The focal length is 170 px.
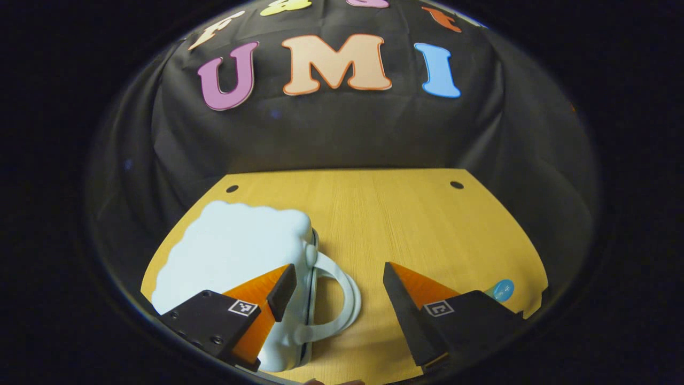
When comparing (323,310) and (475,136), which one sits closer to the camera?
(323,310)

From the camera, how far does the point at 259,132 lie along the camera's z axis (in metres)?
0.536

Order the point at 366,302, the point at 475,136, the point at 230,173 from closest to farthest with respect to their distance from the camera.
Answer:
the point at 366,302
the point at 475,136
the point at 230,173

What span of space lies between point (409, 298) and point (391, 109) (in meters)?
0.577

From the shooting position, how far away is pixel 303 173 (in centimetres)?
62.5

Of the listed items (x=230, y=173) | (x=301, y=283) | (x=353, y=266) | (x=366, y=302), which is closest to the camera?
(x=301, y=283)

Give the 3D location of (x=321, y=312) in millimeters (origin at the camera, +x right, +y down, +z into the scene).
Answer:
(-32, 215, 217)

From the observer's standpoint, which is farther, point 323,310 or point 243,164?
point 243,164

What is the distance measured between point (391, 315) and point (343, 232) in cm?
22.9

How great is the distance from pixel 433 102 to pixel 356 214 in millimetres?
508

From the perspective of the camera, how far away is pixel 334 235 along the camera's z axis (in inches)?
14.64

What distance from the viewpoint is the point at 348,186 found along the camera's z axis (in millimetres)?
539

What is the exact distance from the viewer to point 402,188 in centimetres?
51.7

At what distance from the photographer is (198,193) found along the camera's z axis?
26.40 inches

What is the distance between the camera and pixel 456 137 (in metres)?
0.525

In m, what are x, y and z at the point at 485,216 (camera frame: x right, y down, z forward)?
(0.427, 0.070, 0.371)

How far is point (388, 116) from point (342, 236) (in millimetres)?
451

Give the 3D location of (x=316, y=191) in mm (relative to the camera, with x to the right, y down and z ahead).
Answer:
(-78, -15, 518)

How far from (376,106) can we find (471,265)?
0.569 meters

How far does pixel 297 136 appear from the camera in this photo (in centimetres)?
55.6

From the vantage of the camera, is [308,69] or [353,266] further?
[308,69]

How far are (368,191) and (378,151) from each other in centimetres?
19.5

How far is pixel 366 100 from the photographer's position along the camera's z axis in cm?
46.4
